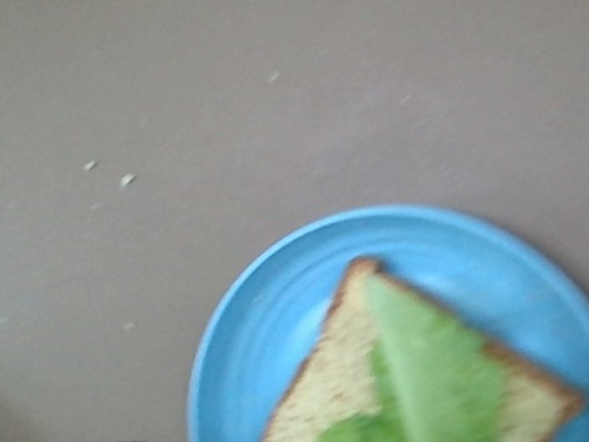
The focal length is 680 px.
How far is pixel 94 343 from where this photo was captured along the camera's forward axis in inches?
15.02

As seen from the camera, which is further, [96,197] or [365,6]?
[96,197]

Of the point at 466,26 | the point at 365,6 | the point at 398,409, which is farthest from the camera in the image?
the point at 365,6

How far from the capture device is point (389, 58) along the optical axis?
0.313 m

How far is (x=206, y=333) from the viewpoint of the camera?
0.322 m

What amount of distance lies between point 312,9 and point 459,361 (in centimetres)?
18.2

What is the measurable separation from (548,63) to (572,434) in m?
0.159

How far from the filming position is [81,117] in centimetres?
38.5

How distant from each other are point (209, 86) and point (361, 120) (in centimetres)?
8.4

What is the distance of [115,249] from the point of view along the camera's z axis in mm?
375

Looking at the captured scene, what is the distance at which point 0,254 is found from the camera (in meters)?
0.408

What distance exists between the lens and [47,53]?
1.295 ft

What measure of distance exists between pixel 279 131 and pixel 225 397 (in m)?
0.130

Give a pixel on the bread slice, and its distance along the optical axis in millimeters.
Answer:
(324, 399), 298 millimeters

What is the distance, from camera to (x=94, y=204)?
0.382 m

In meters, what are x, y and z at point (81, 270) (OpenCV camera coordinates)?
(-0.113, 0.027, 0.385)

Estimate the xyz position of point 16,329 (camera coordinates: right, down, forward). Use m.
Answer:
(-0.153, 0.061, 0.403)

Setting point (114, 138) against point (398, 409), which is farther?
point (114, 138)
